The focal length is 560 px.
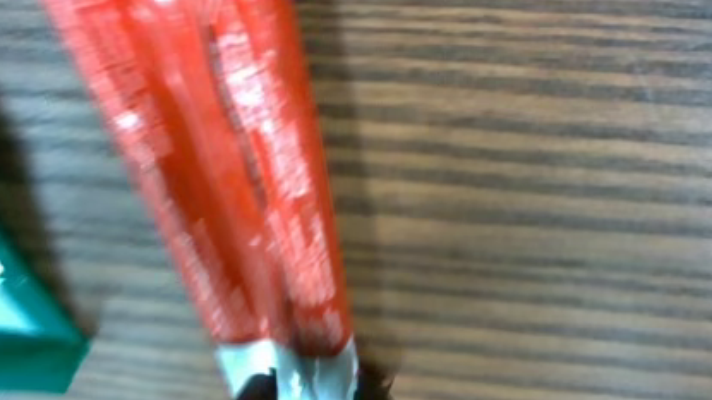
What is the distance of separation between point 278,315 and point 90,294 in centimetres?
4.4

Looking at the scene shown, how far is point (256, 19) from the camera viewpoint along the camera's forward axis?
6.4cm

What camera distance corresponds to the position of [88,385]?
13.2 centimetres

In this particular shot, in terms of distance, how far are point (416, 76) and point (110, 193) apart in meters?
0.054

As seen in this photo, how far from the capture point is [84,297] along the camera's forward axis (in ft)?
0.361

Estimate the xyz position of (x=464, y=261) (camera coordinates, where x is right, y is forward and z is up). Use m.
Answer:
(0.018, 0.095, -0.010)

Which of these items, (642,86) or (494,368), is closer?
(642,86)

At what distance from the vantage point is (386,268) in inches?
3.85

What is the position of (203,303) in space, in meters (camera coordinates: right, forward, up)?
(-0.027, 0.095, -0.018)

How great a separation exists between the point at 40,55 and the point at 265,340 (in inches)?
2.30

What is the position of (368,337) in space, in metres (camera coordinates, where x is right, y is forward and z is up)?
(0.002, 0.110, -0.027)

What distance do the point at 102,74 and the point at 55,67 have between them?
0.038ft

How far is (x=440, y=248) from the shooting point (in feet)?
0.307

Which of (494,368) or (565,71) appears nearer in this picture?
(565,71)

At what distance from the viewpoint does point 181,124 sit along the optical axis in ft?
0.246

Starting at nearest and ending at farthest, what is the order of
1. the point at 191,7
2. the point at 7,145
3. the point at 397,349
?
the point at 191,7
the point at 7,145
the point at 397,349

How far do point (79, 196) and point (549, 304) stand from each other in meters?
0.084

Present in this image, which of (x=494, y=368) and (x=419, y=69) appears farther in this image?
(x=494, y=368)

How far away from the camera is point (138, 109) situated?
2.88 inches

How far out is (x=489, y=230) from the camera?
0.297ft

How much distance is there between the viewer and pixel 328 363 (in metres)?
0.100

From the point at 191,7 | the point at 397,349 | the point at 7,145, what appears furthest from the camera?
the point at 397,349
